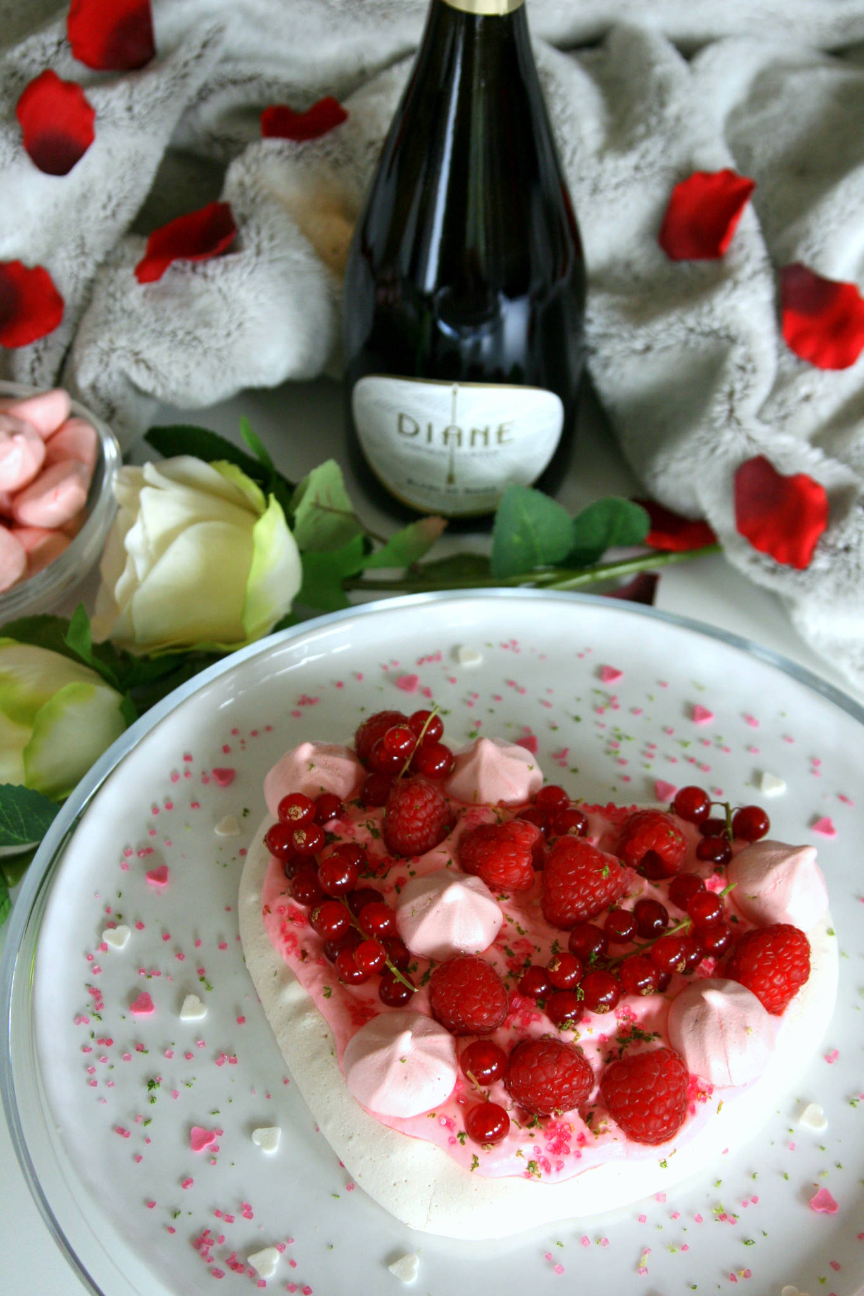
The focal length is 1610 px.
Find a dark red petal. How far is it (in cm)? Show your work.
Location: (778, 510)
Opposite edges: (744, 463), (813, 555)
Size in the image = √((813 - 744)² + (555 - 463)²) = 115 px
Physical size ≈ 3.6 cm
Depth = focal length × physical size / size in the image = 1610 × 3.6 / 115 = 50.4 cm
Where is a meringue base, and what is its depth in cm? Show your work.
Location: (508, 1198)
Opposite edges: (300, 1089), (762, 1125)
Size in the image = √((762 - 300)² + (1125 - 1089)²) = 463 px
Physical size ≈ 11.3 cm
Depth = focal length × physical size / size in the image = 1610 × 11.3 / 463 = 39.3 cm
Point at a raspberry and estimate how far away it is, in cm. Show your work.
Location: (647, 1094)
Opposite edges: (645, 1053), (649, 1142)
Size in the image = √((649 - 645)² + (1142 - 1053)²) = 89 px
Physical size ≈ 2.1 cm
Depth = focal length × physical size / size in the image = 1610 × 2.1 / 89 = 38.0 cm
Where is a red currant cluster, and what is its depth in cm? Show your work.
Location: (340, 898)
Opposite edges: (283, 797), (399, 1005)
Size in the image = √((399 - 283)² + (1005 - 797)²) = 238 px
Physical size ≈ 6.1 cm
Depth = focal length × physical size / size in the image = 1610 × 6.1 / 238 = 41.3 cm
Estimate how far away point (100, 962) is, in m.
0.413
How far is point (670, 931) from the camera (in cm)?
41.3
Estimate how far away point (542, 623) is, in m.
0.484
